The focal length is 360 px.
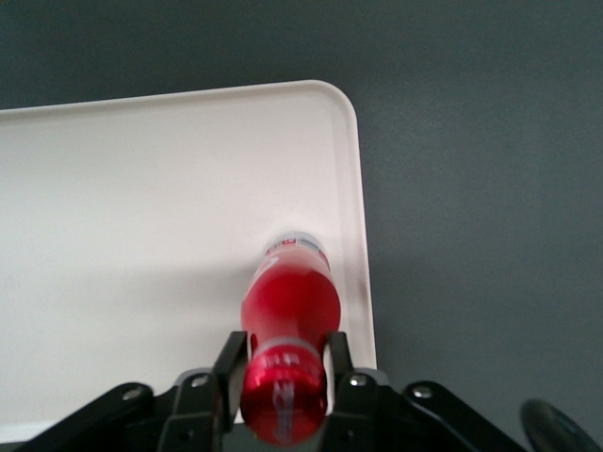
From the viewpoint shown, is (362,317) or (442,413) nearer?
(442,413)

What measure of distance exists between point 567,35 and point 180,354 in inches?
15.77

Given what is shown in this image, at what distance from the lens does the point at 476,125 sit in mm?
286

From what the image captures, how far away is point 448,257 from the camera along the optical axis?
293mm

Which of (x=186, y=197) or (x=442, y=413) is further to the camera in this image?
(x=186, y=197)

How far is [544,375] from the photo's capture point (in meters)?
0.300

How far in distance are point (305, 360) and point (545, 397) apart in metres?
0.286

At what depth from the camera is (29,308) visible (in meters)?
0.294

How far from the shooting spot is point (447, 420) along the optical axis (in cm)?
8.8

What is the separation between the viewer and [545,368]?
0.300m

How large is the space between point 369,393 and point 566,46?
32.1cm

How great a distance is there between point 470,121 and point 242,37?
191 mm

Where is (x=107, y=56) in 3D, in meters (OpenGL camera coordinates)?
(-0.155, 0.134, -0.282)

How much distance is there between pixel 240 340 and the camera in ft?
0.465

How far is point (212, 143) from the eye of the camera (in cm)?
28.6

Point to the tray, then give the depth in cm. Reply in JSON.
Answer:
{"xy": [141, 188], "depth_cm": 28.8}

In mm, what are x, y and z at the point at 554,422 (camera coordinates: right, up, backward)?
(189, -149, -273)
